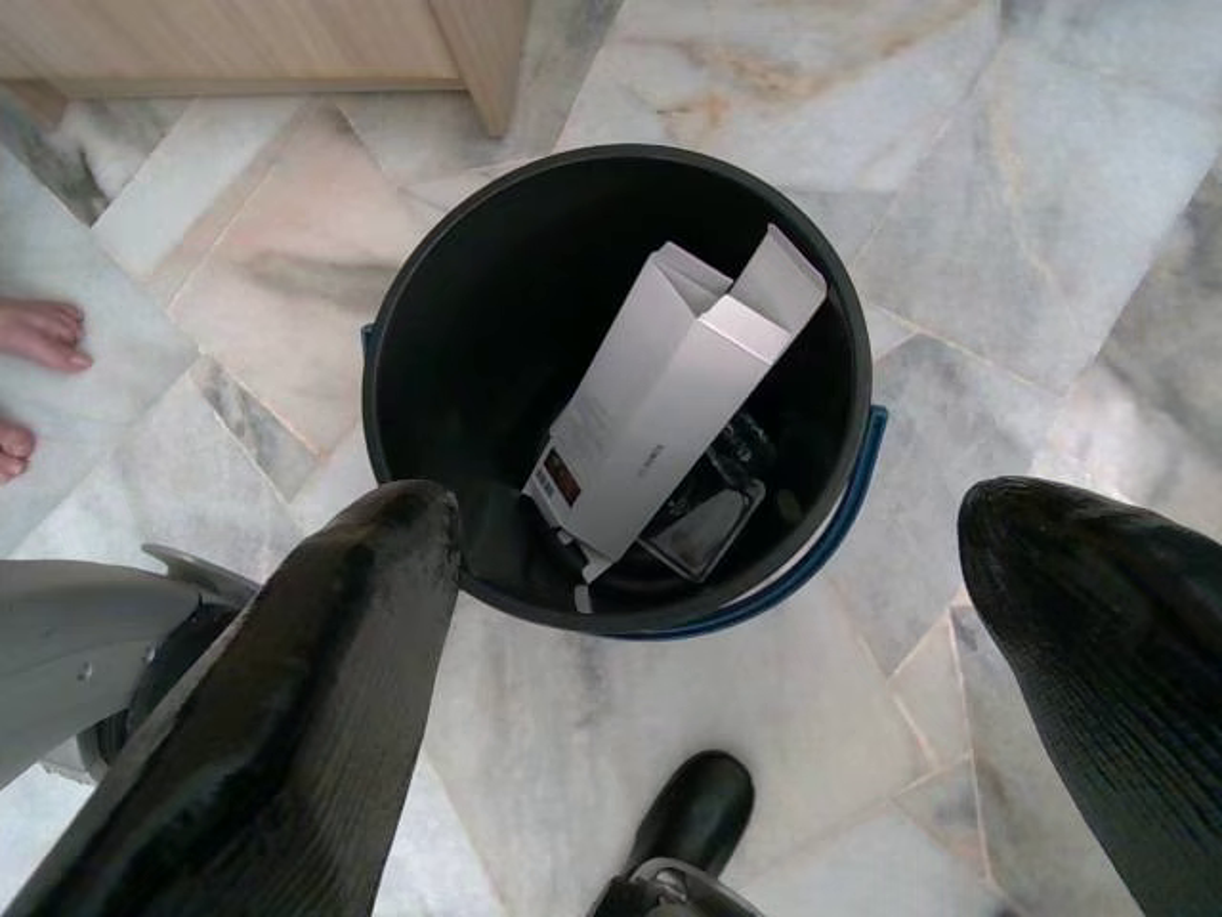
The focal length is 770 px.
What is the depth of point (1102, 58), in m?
0.747
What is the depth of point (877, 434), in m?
0.500
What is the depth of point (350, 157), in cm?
84.9
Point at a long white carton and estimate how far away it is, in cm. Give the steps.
Pixel: (659, 411)
Edges: (602, 343), (718, 433)
Size in pixels = √((718 − 602)² + (433 − 343)²) = 147 px
Physical size ≈ 10.4 cm
Distance from the camera = focal length × physical size / size in pixels = 770 × 10.4 / 147 = 54.5 cm
